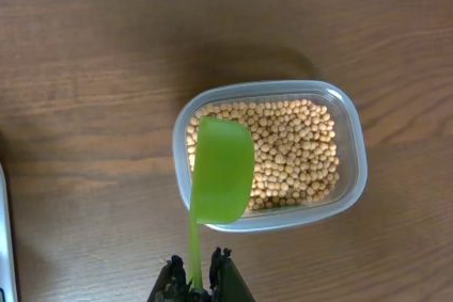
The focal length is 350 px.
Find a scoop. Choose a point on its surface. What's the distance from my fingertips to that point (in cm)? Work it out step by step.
Where the fingertips would meet: pixel (188, 296), depth ≈ 9.5 cm
Scoop: pixel (224, 160), depth ≈ 12.2 cm
Ahead = object depth - fingertip depth = 12.2 - 9.5 = 2.7 cm
Right of the fingertips ≈ 1.3 cm
Down from the fingertips ≈ -3.8 cm
Straight-line distance = sqrt(ahead^2 + right^2 + down^2) = sqrt(2.7^2 + 1.3^2 + (-3.8)^2) = 4.8 cm
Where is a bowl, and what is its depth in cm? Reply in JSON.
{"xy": [269, 219], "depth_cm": 27.8}
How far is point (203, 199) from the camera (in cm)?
11.9
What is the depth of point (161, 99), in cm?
35.0
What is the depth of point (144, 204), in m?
0.337
